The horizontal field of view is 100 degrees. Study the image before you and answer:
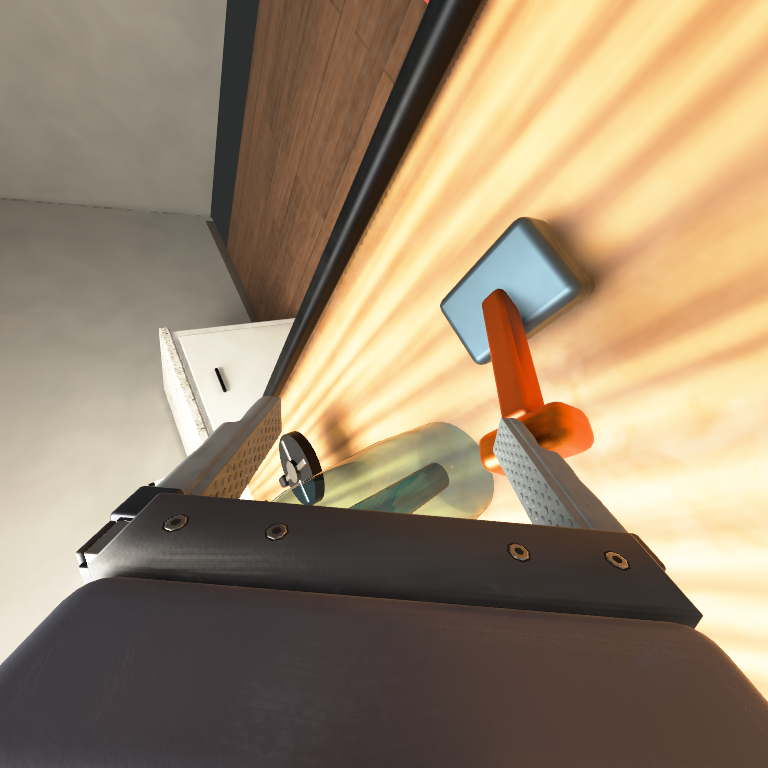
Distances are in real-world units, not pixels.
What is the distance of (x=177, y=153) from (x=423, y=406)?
144.83 inches

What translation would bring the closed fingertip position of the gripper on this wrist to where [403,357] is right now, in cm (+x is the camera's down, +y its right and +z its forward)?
(-5.2, 2.0, 21.7)

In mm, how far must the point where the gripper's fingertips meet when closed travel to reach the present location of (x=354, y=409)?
330

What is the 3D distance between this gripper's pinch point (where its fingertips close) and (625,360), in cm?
17.4

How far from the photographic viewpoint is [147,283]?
8.879 feet

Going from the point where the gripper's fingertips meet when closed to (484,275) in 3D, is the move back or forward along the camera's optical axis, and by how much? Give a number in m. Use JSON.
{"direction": "forward", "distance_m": 0.073}

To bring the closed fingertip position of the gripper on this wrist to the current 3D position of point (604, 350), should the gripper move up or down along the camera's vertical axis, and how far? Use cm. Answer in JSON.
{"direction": "up", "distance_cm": 4.4}

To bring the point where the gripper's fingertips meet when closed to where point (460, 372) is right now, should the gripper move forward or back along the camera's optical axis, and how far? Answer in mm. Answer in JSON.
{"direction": "forward", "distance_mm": 160}

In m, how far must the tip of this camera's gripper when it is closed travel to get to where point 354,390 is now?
0.32

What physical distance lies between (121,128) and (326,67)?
6.552 feet

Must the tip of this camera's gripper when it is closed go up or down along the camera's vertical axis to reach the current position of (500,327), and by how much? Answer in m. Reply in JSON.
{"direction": "up", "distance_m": 0.058}

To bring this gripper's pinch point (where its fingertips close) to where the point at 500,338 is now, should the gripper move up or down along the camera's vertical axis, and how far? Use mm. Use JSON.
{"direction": "up", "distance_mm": 50}

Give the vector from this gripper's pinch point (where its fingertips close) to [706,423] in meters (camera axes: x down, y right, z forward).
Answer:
(0.003, 0.193, 0.031)

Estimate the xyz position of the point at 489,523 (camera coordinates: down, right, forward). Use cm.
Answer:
(3.2, 2.4, 7.3)

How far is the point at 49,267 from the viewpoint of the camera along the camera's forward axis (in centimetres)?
239.8

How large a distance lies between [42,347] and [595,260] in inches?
122.38

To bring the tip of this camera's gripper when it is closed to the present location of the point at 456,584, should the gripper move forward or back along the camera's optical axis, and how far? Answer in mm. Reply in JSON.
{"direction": "back", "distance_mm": 104}

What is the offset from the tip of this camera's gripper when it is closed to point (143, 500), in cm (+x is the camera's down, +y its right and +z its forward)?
(0.9, -6.5, -8.0)

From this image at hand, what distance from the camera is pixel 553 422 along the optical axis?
150mm

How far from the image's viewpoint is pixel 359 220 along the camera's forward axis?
35.2cm
